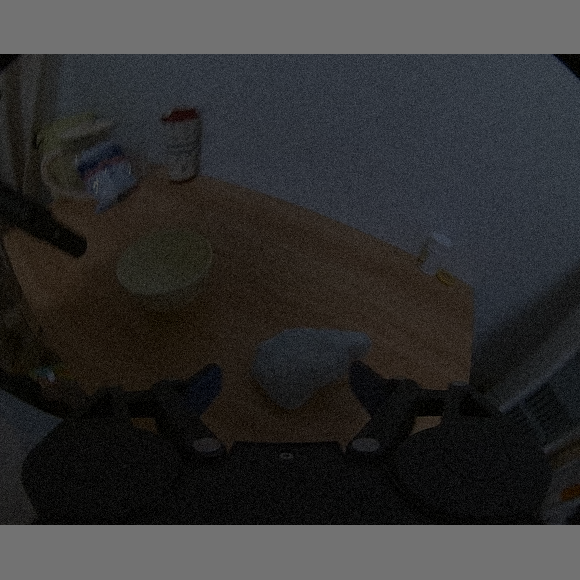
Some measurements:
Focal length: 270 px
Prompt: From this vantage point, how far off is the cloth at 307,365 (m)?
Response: 0.256 metres.

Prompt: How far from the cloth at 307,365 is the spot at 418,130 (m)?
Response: 0.393 metres.

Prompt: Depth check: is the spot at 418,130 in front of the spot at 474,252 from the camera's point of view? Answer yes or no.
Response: Yes.

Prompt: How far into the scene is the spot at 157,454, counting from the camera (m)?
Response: 0.048 metres.

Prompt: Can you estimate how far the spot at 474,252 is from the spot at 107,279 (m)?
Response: 0.659 metres.

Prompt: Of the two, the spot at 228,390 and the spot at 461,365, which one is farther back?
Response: The spot at 461,365.

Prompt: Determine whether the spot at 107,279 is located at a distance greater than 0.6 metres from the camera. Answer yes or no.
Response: No.

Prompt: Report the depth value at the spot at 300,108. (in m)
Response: 0.398 metres.

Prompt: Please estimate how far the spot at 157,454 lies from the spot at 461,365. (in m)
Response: 0.445 metres.

